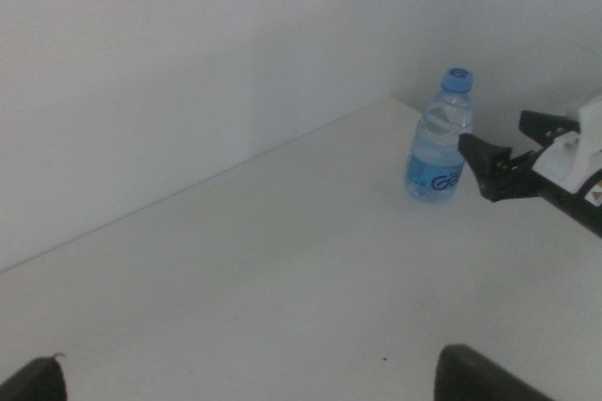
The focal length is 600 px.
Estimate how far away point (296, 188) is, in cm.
77.7
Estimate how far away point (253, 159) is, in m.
0.825
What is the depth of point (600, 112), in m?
0.495
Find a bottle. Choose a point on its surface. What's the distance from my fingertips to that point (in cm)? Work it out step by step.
Where the fingertips would meet: pixel (256, 387), depth ≈ 11.9 cm
Bottle: pixel (434, 165), depth ≈ 70.9 cm
Forward = object depth - fingertip depth = 70.9 - 11.9 = 59.0 cm
Right of the fingertips ≈ 22.7 cm
Down from the fingertips ≈ -11.9 cm
Total distance = √(forward² + right² + down²) = √(59.0² + 22.7² + (-11.9)²) = 64.3 cm
